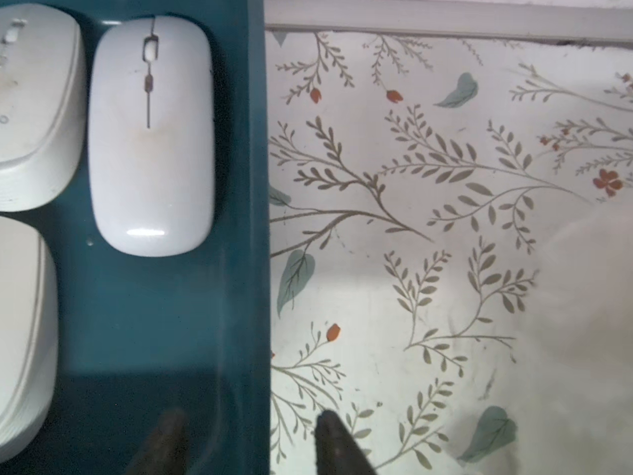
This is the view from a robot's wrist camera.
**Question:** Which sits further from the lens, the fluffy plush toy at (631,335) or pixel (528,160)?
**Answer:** pixel (528,160)

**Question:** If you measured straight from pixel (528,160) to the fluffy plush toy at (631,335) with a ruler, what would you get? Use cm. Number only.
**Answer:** 15.4

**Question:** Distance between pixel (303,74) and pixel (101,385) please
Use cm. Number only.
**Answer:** 18.3

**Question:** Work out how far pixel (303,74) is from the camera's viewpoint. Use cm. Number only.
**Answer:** 19.1

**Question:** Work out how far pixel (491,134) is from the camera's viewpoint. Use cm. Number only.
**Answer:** 21.2

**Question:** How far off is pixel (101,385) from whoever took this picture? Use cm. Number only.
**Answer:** 14.0

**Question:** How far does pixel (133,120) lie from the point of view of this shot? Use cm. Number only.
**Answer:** 13.7

